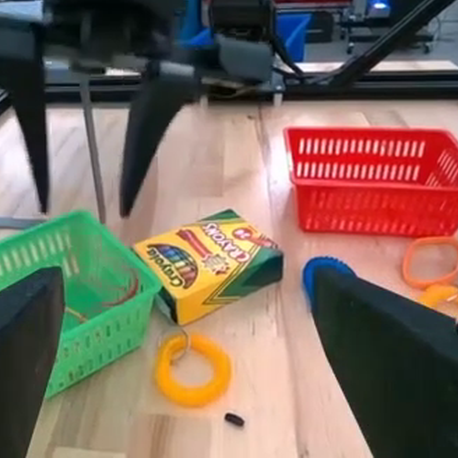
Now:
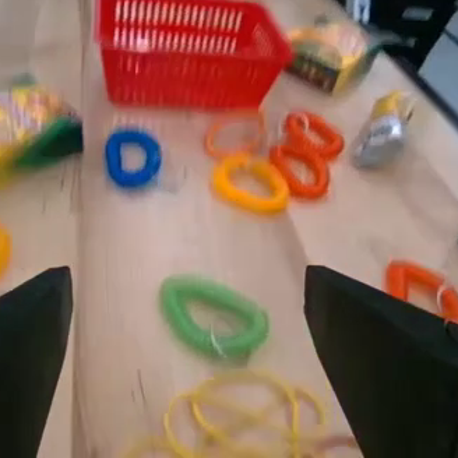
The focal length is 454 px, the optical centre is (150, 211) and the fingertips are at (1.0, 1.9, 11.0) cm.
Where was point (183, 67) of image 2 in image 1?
[372, 198]
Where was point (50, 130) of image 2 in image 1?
[257, 260]
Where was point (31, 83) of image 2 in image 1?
[233, 217]
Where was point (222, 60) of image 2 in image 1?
[412, 191]
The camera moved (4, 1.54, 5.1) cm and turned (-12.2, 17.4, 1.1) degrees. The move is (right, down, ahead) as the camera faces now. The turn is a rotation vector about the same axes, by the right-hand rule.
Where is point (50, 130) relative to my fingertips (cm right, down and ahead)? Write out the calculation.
Match in image 1: (257, 260)
Lens distortion: small
With the camera's turn undone = (257, 260) rotated by (12.2, -17.4, -1.1) degrees = (117, 162)
Parallax in x = 117 - 50 = 67 px
Pixels from centre = 117 - 150 = -33 px
Depth = (focal length × move right - pixels from centre × move ahead) / parallax = (454 × 4 - (-33) × 5.1) / 67 = (1816 - (-168.3)) / 67 = 1984.3 / 67 = 29.6 cm
Right of the camera = (x - centre x) × depth / focal length = (50 - 150) × 29.6 / 454 = -6.5 cm
Down from the camera = (y - centre y) × depth / focal length = (130 - 211) × 29.6 / 454 = -5.3 cm
Offset = (right, down, depth) - fingertips = (-6.5, -5.3, 29.6) - (1.0, 1.9, 11.0) = (-7.5, -7.2, 18.6) cm
Between the fingers? no
